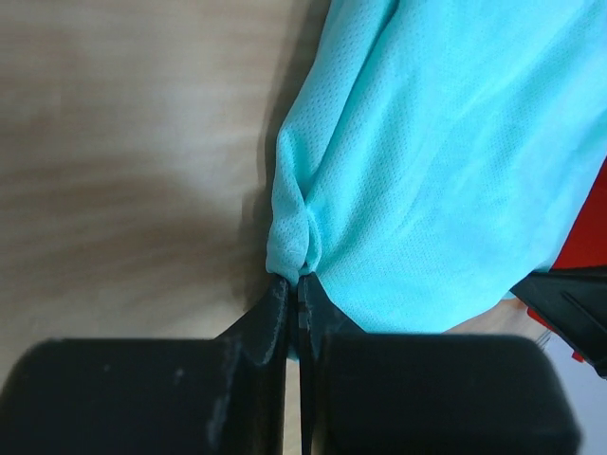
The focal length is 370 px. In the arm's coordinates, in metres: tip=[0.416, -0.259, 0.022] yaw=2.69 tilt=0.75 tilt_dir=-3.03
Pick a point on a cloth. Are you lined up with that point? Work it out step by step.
Cloth: pixel (446, 162)
Going straight down, the gripper lands at: (286, 268)
Offset right in the image ≈ 0.076 m
Offset up in the image ≈ 0.034 m
Image right, in the arm's axes = (cos(yaw), sin(yaw)) = (cos(2.69), sin(2.69)) = (-0.900, 0.436)
Image up, in the arm's axes = (-sin(yaw), cos(yaw)) = (-0.436, -0.900)
Move = offset right × image right + offset up × image up = 0.076 × (-0.900, 0.436) + 0.034 × (-0.436, -0.900) = (-0.083, 0.003) m
Goal = tip + move = (0.416, -0.259) + (-0.083, 0.003) = (0.333, -0.256) m
Distance to move = √((-0.083)² + 0.003²) = 0.083 m
Lined up (within 0.02 m)? 0.083 ≥ 0.02, so no
